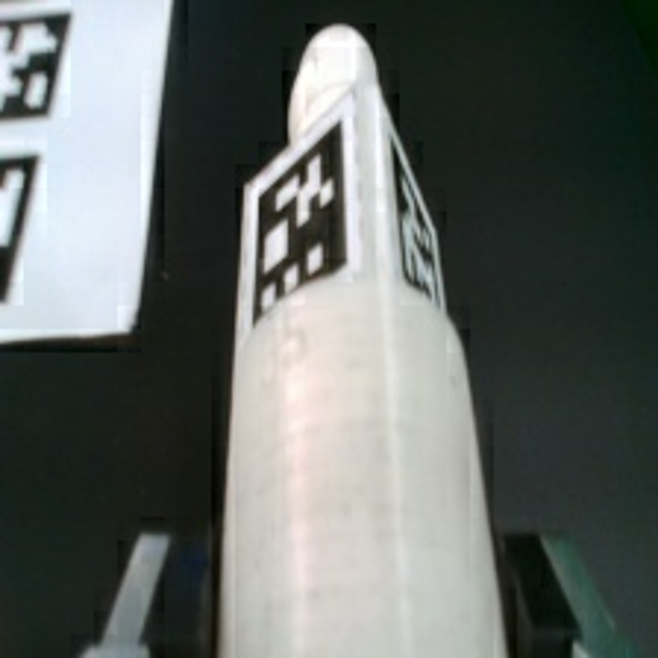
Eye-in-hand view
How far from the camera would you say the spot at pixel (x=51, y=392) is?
Estimated at 168 mm.
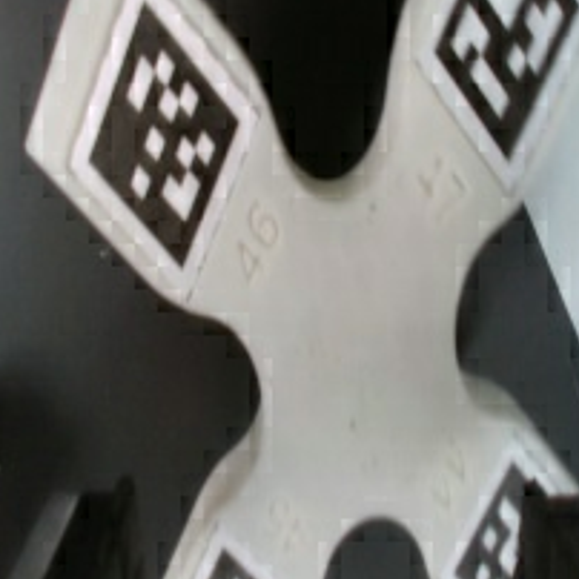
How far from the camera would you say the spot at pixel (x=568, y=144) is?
Estimated at 123 mm.
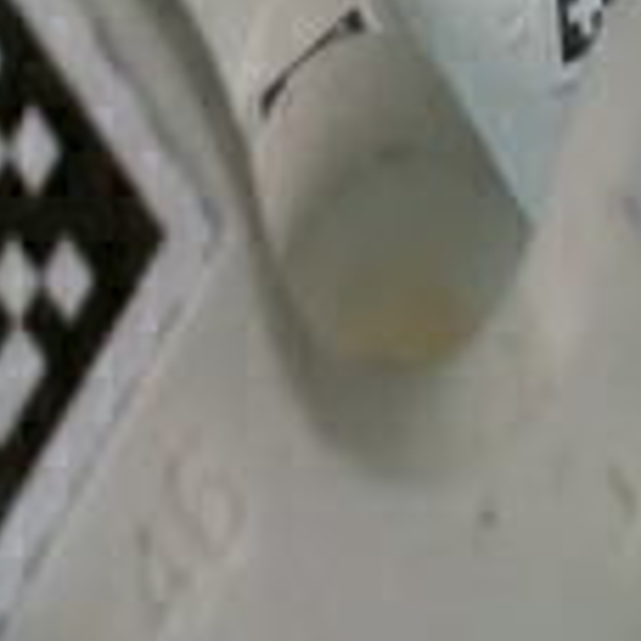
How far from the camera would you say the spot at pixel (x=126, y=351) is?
Estimated at 63 mm.
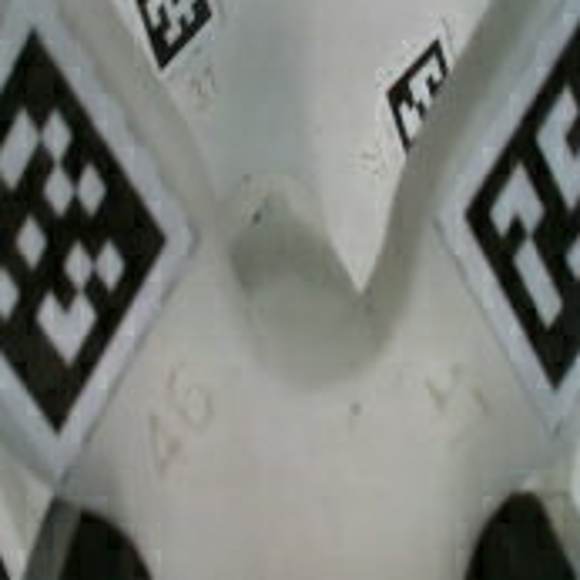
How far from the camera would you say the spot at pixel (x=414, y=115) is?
Estimated at 184 mm.
